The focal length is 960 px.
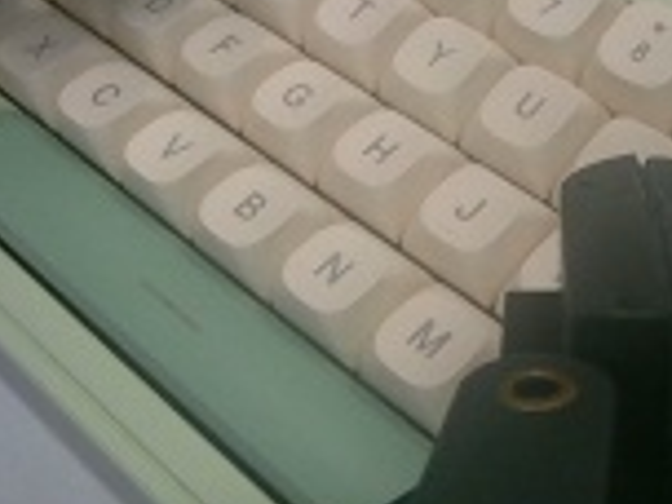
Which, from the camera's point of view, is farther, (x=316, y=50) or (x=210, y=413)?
(x=316, y=50)

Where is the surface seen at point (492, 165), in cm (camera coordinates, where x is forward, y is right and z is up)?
(14.8, 2.4, 1.3)

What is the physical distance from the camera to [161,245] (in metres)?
0.155

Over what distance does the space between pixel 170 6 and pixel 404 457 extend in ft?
0.313

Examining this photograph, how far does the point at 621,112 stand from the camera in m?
0.143

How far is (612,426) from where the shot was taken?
0.223ft

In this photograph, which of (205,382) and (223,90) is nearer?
(205,382)

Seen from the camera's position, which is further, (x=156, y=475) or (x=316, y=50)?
(x=316, y=50)

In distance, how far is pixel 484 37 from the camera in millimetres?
155

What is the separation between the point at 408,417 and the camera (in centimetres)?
13.2

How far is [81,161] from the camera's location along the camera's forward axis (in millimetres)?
174

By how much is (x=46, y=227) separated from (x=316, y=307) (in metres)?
0.050

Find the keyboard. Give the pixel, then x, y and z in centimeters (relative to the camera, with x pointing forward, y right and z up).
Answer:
(369, 50), at (16.2, 0.6, 3.3)

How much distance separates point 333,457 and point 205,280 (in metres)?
0.035

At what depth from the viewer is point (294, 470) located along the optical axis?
13.1 cm

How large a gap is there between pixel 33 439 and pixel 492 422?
123 mm

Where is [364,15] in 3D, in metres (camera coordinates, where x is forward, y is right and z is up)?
(0.165, 0.005, 0.040)

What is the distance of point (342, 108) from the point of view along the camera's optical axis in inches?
6.18
